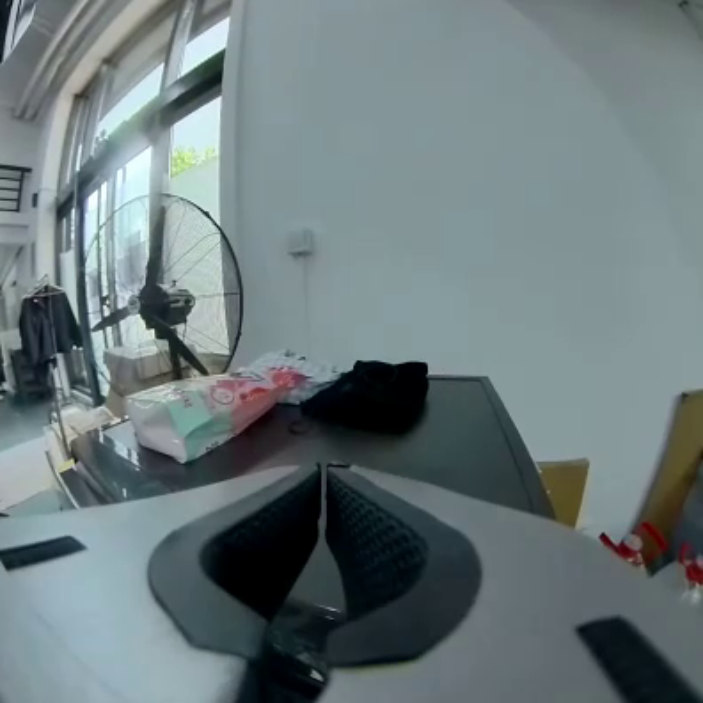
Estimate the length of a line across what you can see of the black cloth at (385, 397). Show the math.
Real span ≈ 18.8 cm
Edge pixels: (313, 395), (425, 399)
Span in the image = √((425 - 313)² + (399 - 395)²) = 112 px
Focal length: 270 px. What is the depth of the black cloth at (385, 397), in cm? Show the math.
Distance from the camera = focal length · real span / span in the image = 270 · 18.8 / 112 = 45.3 cm
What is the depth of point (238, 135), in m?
0.972
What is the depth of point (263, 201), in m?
0.971
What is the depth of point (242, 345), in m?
1.109
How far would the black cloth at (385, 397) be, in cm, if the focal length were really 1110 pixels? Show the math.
Distance from the camera = focal length · real span / span in the image = 1110 · 18.8 / 112 = 186.3 cm
